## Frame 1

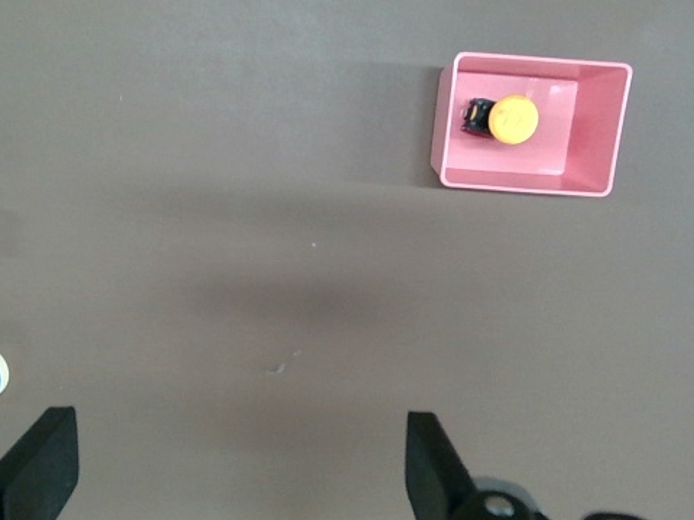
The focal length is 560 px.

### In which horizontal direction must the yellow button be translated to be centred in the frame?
left

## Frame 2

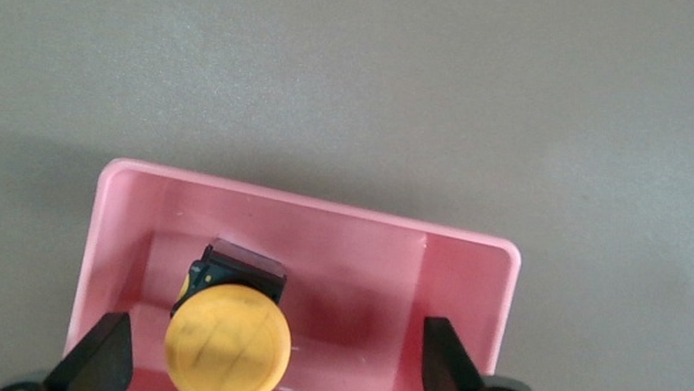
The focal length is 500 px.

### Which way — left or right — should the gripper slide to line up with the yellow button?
left

